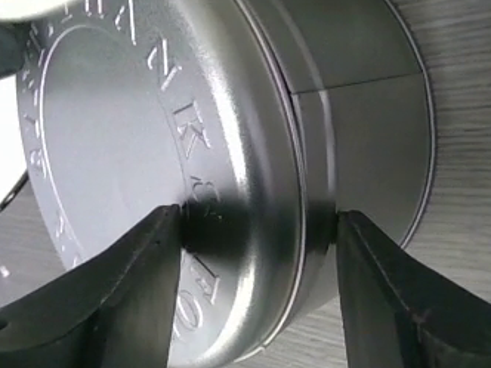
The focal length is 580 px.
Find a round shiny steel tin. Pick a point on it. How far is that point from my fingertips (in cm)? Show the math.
Where the fingertips would meet: at (258, 221), depth ≈ 14.9 cm
Round shiny steel tin: at (269, 111), depth ≈ 13.1 cm
Ahead = object depth - fingertip depth = 13.1 - 14.9 = -1.8 cm
Right of the fingertips ≈ 0.3 cm
Down from the fingertips ≈ -2.7 cm
Straight-line distance = √(ahead² + right² + down²) = √((-1.8)² + 0.3² + (-2.7)²) = 3.3 cm
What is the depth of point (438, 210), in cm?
18.1
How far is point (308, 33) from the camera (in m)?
0.14
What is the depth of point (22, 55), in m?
0.18
